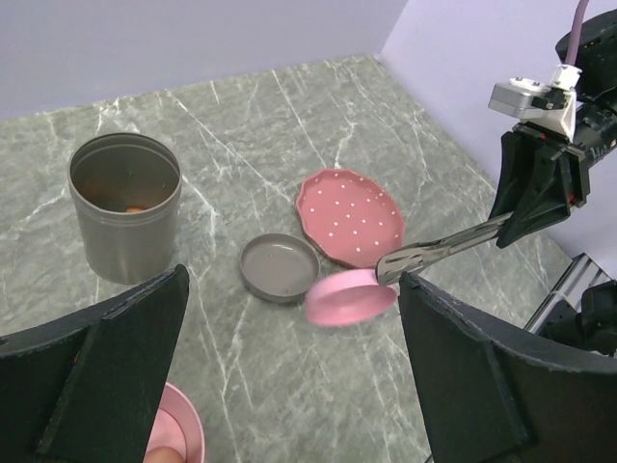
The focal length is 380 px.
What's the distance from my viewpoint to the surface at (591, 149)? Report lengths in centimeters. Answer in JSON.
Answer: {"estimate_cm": 37.0}
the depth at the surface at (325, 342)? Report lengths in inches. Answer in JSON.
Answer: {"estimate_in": 20.3}
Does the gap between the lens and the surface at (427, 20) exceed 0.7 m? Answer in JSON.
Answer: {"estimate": true}
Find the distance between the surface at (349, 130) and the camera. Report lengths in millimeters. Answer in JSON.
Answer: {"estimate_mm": 783}
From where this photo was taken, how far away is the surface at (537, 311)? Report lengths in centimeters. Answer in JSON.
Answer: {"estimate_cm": 69.6}
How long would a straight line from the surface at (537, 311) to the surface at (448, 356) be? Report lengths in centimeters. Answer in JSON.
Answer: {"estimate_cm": 72.5}
